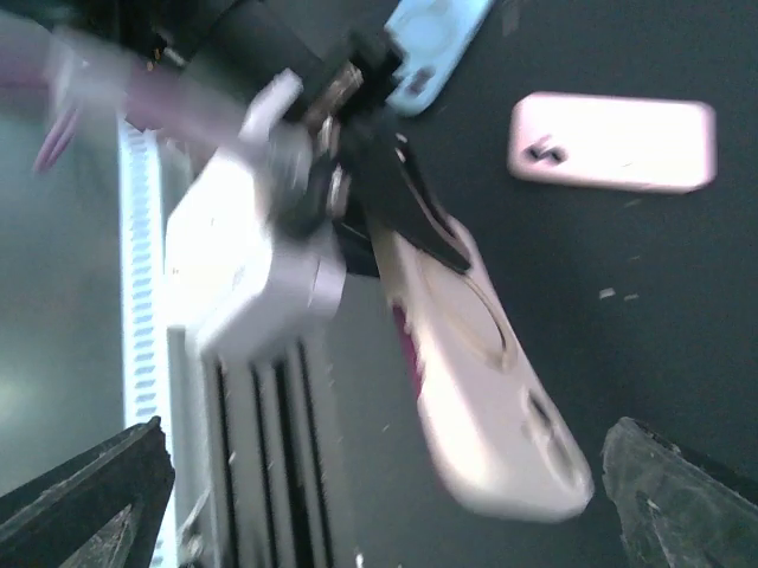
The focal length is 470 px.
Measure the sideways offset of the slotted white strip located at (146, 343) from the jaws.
Left by 199 mm
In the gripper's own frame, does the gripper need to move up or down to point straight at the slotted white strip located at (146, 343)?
Down
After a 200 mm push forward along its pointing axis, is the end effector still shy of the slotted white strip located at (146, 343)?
Yes
